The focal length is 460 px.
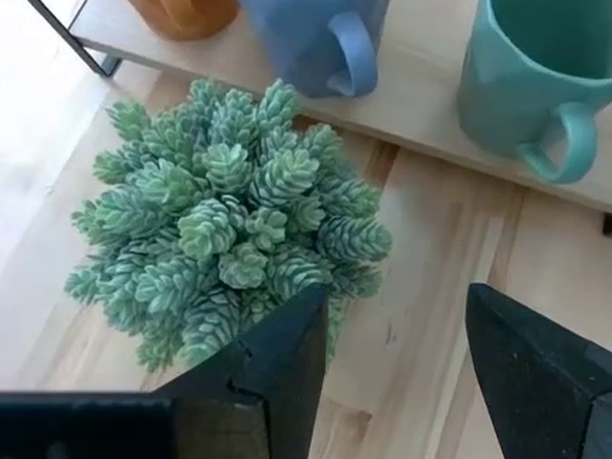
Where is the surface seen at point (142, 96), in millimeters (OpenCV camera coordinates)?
(-121, -101, 357)

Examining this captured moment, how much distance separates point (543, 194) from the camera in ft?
1.008

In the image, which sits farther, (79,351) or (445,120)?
(79,351)

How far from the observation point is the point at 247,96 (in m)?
0.227

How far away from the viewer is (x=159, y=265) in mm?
180

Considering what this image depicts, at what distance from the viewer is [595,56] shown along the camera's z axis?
23.2 centimetres

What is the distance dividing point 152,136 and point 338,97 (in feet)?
0.435

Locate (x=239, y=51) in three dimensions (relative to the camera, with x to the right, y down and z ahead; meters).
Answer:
(-0.043, -0.118, 0.308)

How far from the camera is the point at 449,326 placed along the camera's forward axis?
0.290 meters

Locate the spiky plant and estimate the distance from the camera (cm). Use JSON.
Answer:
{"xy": [226, 215], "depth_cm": 17.9}

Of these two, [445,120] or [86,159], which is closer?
[445,120]

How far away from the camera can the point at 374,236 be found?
0.200m

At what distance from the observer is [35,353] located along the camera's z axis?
0.312 metres

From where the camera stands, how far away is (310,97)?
0.294m

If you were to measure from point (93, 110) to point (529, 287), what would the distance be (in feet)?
1.115

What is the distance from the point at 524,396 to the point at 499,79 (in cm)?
17.1

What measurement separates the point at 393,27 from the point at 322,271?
0.650ft

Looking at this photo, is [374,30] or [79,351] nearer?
[374,30]
